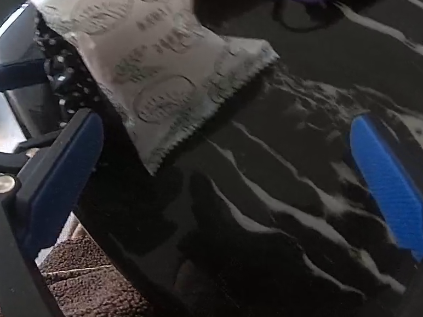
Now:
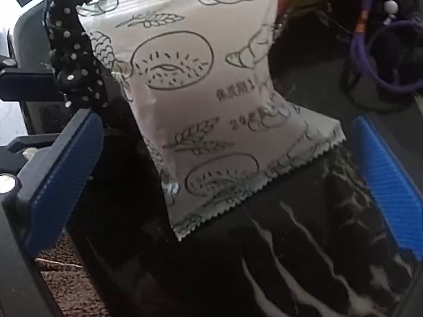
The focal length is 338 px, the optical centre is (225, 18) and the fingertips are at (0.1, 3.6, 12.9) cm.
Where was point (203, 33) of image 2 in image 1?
out of view
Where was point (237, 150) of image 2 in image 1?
[169, 73]
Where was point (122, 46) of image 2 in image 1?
[64, 11]
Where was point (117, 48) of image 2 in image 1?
[62, 13]
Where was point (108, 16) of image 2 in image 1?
out of view
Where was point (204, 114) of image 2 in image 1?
[132, 44]
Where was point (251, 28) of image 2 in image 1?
out of view
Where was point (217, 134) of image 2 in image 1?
[147, 60]
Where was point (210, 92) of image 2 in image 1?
[133, 26]
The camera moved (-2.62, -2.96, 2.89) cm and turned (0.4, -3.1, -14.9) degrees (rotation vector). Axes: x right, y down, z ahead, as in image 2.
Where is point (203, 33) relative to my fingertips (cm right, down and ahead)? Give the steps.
Same point in image 1: out of view, so can't triangulate
Depth by eye ≈ 11.7 cm
Right of the camera = (x − centre x) × depth ÷ focal length = (203 − 225) × 11.7 ÷ 338 = -0.8 cm
Down from the camera = (y − centre y) × depth ÷ focal length = (33 − 18) × 11.7 ÷ 338 = 0.5 cm
From the fingertips = (right, down, depth) − fingertips = (-0.8, 0.5, 11.7) − (0.1, 3.6, 12.9) = (-0.9, -3.1, -1.2) cm
Between the fingers? no
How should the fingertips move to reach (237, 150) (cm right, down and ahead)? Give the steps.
Same point in image 1: (169, 73)
Lens distortion: small
Without the rotation = (169, 73) rotated by (-0.4, 3.1, 14.9) degrees = (175, 61)
Parallax in y = 61 − 150 = -89 px
Pixels from centre = 61 − 18 = 43 px
Depth = (focal length × move down − pixels from centre × move ahead) ÷ parallax = (338 × (-2.96) − 43 × 2.89) ÷ (-89) = (-1000.48 − 124.27) ÷ (-89) = -1124.75 ÷ (-89) = 12.6 cm
Right of the camera ≈ 0.5 cm
Down from the camera ≈ 5.2 cm
From the fingertips = (right, down, depth) − fingertips = (0.5, 5.2, 12.6) − (0.1, 3.6, 12.9) = (0.4, 1.6, -0.3) cm
Between the fingers? maybe
